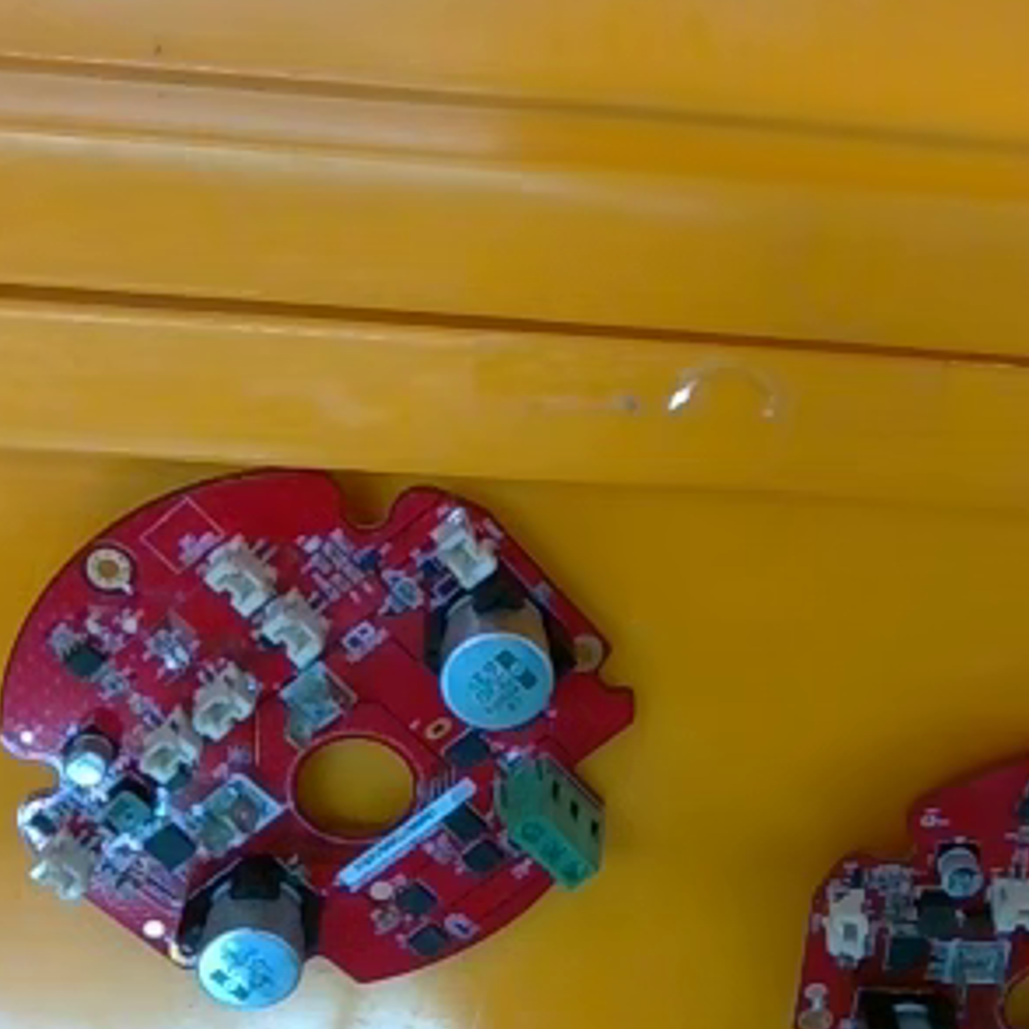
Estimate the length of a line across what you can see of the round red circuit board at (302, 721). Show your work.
Actual size ≈ 8.7 cm
Opposite edges: (3, 683), (583, 757)
Size in the image = sqrt((583 - 3)^2 + (757 - 683)^2) = 585 px
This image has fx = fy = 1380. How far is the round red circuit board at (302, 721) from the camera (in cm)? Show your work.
Depth = focal length * actual size / size in the image = 1380 * 8.7 / 585 = 20.5 cm
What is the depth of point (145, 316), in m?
0.13
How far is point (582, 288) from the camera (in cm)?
13.4
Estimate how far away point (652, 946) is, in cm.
23.9
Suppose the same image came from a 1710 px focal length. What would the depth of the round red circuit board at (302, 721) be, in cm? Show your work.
Depth = focal length * actual size / size in the image = 1710 * 8.7 / 585 = 25.4 cm
